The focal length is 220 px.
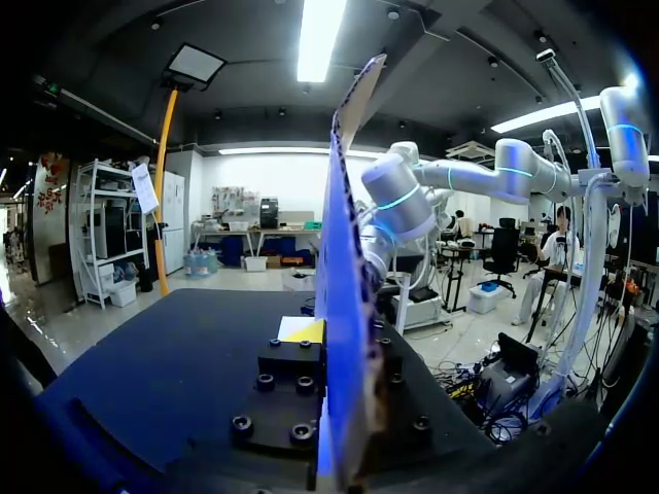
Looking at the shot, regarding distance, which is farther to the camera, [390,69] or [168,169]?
[168,169]

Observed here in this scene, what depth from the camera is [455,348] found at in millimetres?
1418

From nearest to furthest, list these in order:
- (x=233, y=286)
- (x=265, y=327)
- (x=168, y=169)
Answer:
(x=265, y=327) → (x=233, y=286) → (x=168, y=169)

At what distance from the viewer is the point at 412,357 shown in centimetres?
33.7

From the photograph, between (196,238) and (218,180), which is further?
(218,180)

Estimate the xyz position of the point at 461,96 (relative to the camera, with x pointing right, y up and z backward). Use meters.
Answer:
(2.400, 2.669, -2.794)

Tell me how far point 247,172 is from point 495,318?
5.209m

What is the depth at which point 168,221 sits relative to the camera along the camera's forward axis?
3252mm

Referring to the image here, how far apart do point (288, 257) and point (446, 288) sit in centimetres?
292.4

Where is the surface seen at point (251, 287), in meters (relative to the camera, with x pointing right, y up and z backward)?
(-1.163, -0.681, -2.990)

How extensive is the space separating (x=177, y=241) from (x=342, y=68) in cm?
438.0

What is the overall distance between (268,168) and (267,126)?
3.218 feet

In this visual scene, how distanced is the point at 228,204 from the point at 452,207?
19.355 ft

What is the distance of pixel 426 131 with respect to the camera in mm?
4611

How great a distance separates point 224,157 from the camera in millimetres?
4426

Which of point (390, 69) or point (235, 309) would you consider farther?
point (390, 69)

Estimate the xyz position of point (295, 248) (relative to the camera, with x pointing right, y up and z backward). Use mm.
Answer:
(-733, -148, -4369)

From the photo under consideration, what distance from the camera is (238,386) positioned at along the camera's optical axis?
25.3cm

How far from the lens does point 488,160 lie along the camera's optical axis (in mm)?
4449

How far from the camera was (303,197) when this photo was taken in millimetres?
4724

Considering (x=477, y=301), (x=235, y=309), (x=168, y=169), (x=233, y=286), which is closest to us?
(x=235, y=309)

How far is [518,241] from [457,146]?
2863 millimetres

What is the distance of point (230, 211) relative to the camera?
4449mm
